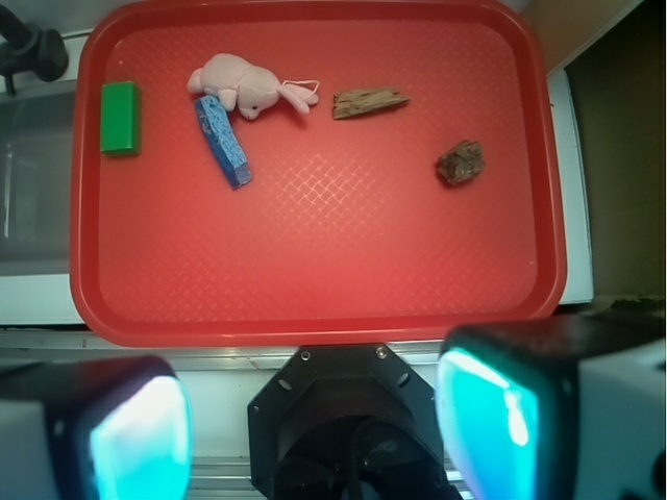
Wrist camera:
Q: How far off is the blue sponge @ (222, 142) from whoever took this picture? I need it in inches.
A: roughly 11.5 inches
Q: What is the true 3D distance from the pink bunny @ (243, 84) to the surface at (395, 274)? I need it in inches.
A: roughly 8.3 inches
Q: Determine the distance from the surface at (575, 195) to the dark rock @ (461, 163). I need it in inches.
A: roughly 5.0 inches
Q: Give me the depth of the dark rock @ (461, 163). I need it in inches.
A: roughly 11.7 inches
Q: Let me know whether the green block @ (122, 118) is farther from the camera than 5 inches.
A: yes
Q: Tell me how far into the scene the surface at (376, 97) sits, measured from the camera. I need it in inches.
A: roughly 12.0 inches
